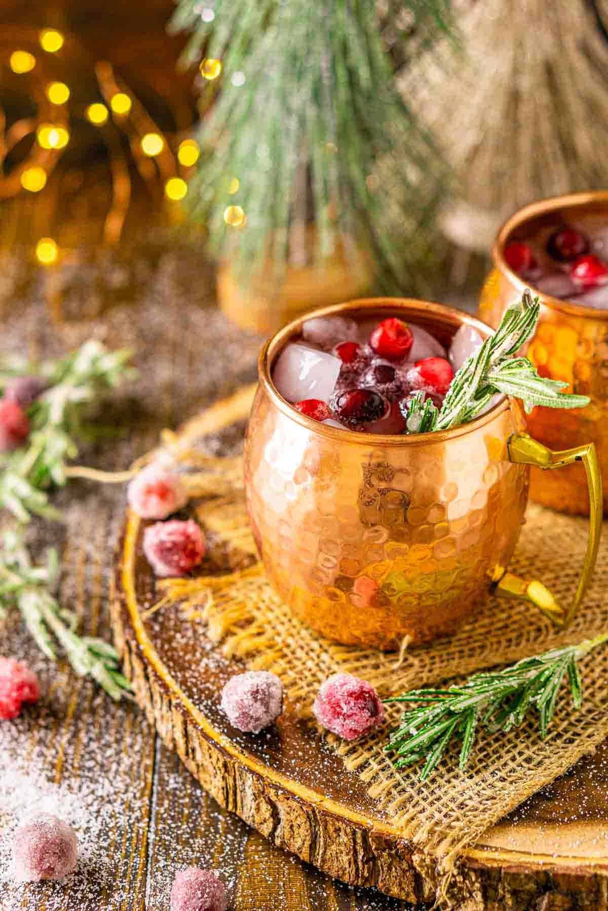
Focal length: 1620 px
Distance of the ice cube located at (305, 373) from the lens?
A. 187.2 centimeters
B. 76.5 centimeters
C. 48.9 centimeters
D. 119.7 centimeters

C. 48.9 centimeters

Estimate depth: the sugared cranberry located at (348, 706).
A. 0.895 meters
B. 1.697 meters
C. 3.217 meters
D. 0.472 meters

D. 0.472 meters

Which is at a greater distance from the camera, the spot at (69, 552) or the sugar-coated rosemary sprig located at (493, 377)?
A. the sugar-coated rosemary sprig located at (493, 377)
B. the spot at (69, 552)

B. the spot at (69, 552)

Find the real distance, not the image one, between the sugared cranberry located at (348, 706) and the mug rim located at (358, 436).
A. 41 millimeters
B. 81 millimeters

B. 81 millimeters

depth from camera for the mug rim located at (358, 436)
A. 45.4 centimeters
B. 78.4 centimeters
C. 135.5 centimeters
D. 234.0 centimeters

A. 45.4 centimeters

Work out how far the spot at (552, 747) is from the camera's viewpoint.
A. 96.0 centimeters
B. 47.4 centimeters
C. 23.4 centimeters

B. 47.4 centimeters

